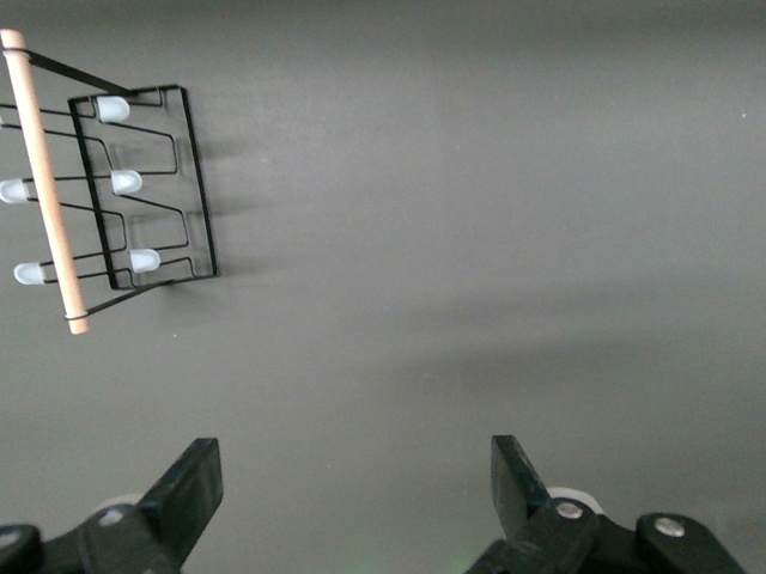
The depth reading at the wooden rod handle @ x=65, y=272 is 41.0cm.
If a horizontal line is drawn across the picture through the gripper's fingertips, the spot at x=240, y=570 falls below it.
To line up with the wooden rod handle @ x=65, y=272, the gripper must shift left.
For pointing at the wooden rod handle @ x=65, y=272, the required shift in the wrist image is up.
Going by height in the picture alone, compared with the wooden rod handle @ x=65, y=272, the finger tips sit lower.
